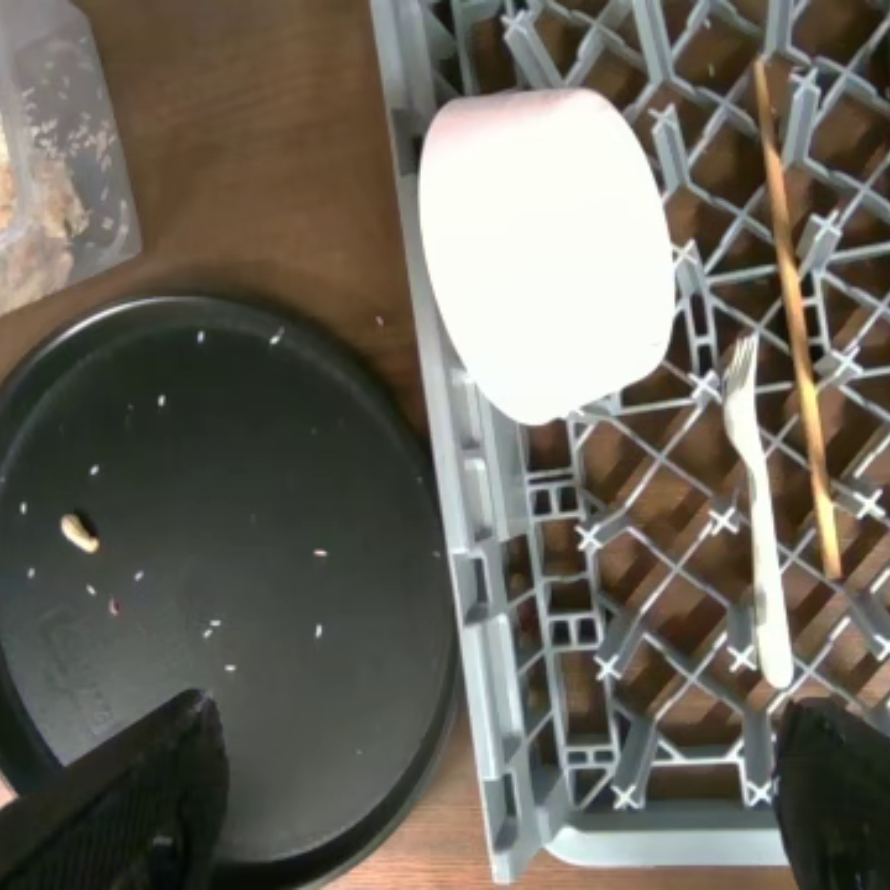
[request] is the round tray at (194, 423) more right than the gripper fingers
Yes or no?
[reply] No
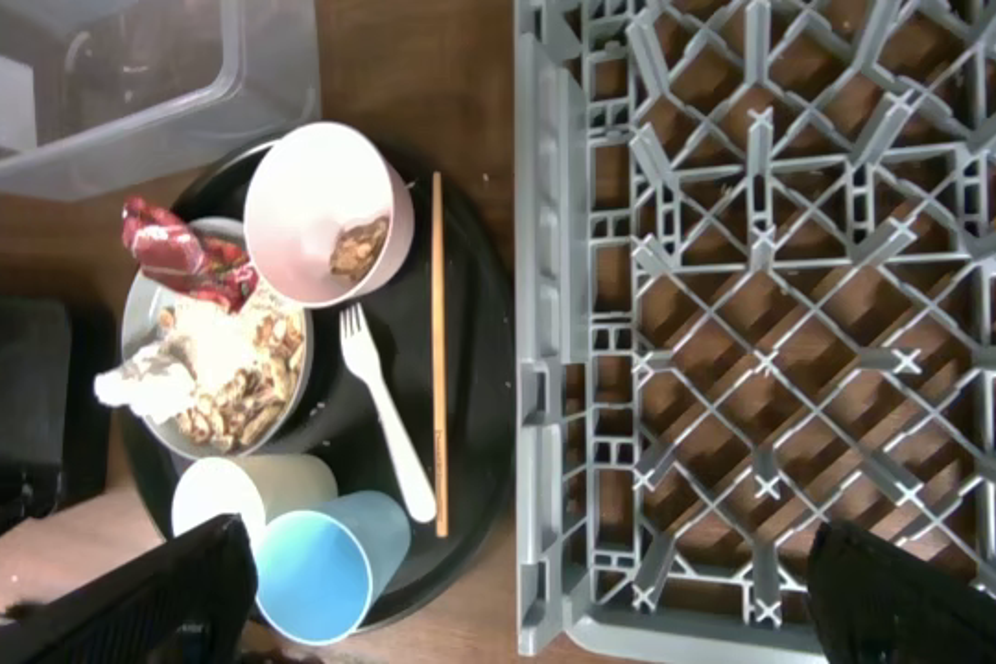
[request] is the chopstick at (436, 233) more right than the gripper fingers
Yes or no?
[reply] No
